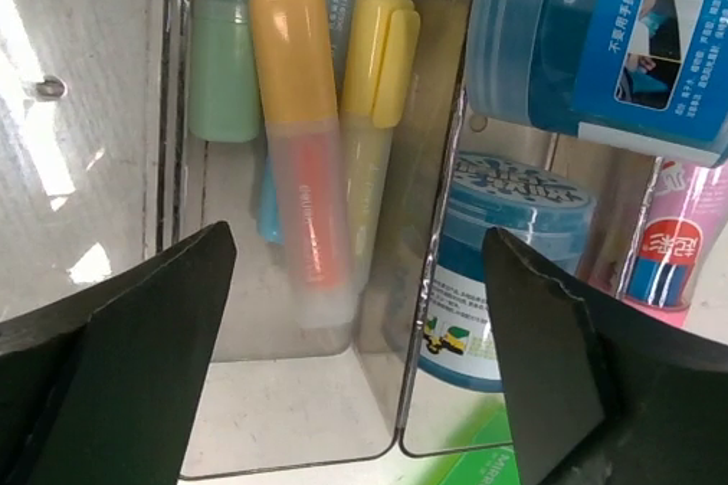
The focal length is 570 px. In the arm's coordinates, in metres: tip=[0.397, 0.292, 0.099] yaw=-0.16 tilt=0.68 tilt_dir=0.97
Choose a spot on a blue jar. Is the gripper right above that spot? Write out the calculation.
Blue jar: at (628, 29)
Going straight down, the gripper lands at: (316, 186)
Gap right in the picture ≈ 0.059 m
Gap up in the picture ≈ 0.054 m
Picture right, in the arm's axes = (cos(yaw), sin(yaw)) = (cos(-0.16), sin(-0.16)) = (0.987, -0.159)
Picture up, in the arm's axes = (-sin(yaw), cos(yaw)) = (0.159, 0.987)
Move = gap right × picture right + gap up × picture up = 0.059 × (0.987, -0.159) + 0.054 × (0.159, 0.987) = (0.067, 0.044) m
Goal = tip + move = (0.397, 0.292) + (0.067, 0.044) = (0.464, 0.336) m
Length of the move = √(0.067² + 0.044²) = 0.080 m
Lined up (within 0.02 m)? 0.080 ≥ 0.02, so no
